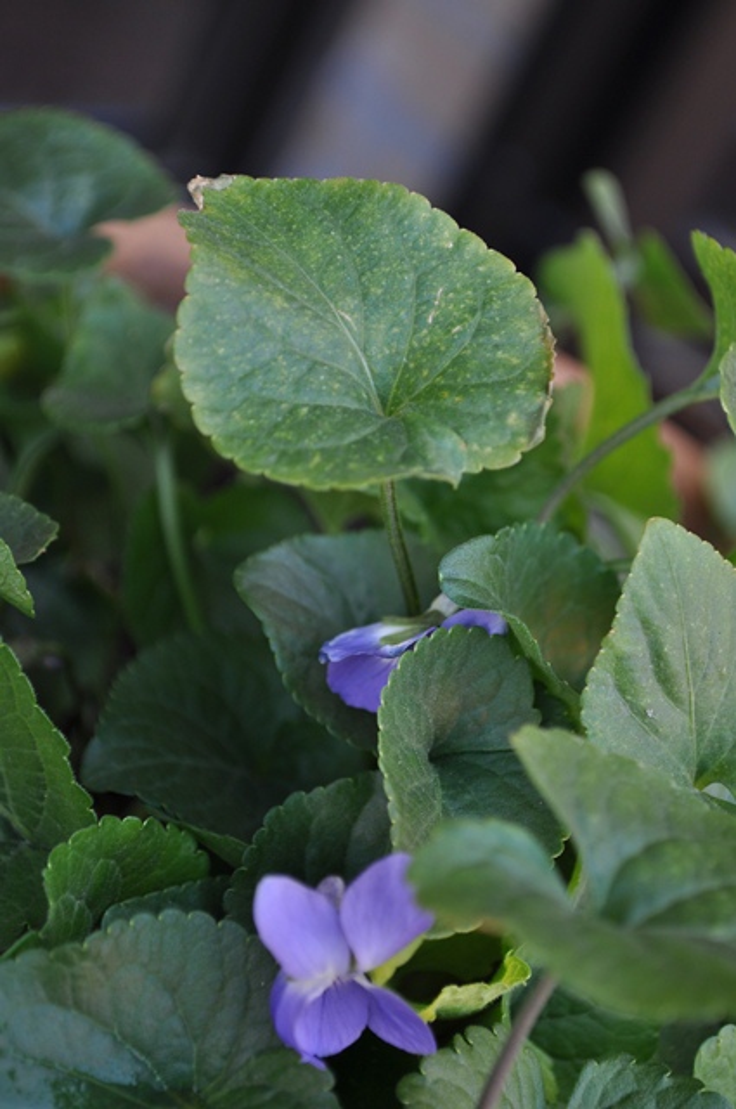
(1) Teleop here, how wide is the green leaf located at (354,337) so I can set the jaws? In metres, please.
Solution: 0.045 meters
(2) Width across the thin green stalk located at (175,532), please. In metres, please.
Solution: 0.003 meters
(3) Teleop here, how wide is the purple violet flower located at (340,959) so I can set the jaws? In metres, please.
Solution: 0.018 meters
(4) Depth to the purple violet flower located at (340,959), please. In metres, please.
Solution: 0.216 meters
